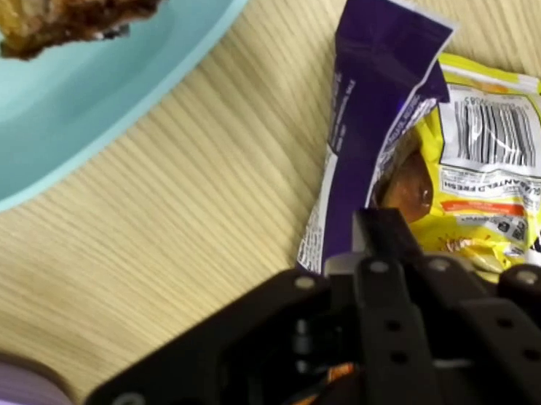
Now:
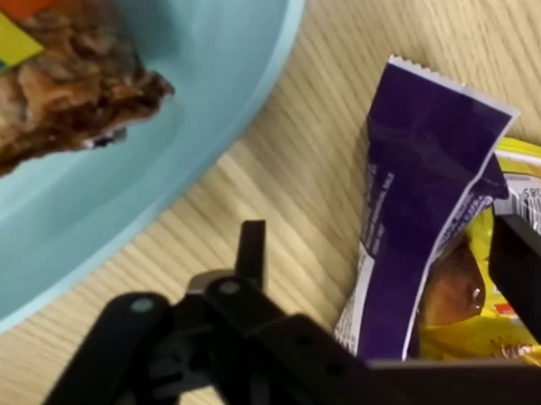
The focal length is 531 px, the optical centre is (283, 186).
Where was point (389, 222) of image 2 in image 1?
[349, 123]
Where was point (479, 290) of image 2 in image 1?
[428, 190]
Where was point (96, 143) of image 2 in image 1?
[105, 35]
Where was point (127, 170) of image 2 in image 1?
[128, 67]
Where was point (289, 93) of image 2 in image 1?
[266, 7]
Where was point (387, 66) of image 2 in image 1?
out of view
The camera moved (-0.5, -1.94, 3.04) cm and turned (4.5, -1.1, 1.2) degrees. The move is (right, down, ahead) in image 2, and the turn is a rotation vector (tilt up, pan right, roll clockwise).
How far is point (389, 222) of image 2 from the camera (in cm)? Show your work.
Same point in image 1: (349, 123)
Lens distortion: small
Corrected for the turn = (349, 123) rotated by (-4.5, 1.1, -1.2) degrees = (358, 163)
Disparity in y = 163 − 222 = -59 px
Pixels from centre = 163 − 186 = -23 px
Depth = (focal length × move down − pixels from centre × move ahead) ÷ disparity = (531 × (-1.94) − (-23) × 3.04) ÷ (-59) = (-1030.14 − (-69.92)) ÷ (-59) = -960.22 ÷ (-59) = 16.3 cm
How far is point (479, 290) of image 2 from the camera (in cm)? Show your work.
Same point in image 1: (428, 190)
Lens distortion: small
Corrected for the turn = (428, 190) rotated by (-4.5, 1.1, -1.2) degrees = (440, 229)
Disparity in y = 229 − 290 = -61 px
Pixels from centre = 229 − 186 = 43 px
Depth = (focal length × move down − pixels from centre × move ahead) ÷ disparity = (531 × (-1.94) − 43 × 3.04) ÷ (-61) = (-1030.14 − 130.72) ÷ (-61) = -1160.86 ÷ (-61) = 19.0 cm
